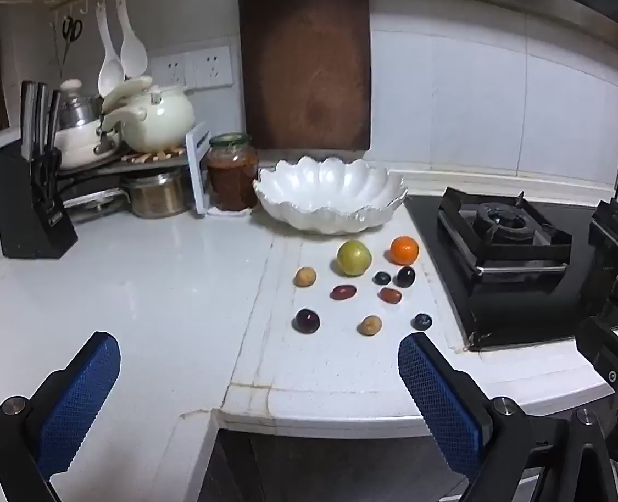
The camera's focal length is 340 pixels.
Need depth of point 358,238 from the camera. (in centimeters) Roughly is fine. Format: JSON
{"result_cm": 57}
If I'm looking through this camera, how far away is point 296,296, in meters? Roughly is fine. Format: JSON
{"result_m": 0.44}
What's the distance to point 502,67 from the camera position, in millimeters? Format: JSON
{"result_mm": 601}
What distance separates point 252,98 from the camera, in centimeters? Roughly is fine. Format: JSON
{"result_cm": 65}
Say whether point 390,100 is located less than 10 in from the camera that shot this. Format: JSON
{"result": false}
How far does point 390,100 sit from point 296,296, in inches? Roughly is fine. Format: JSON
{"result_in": 19}
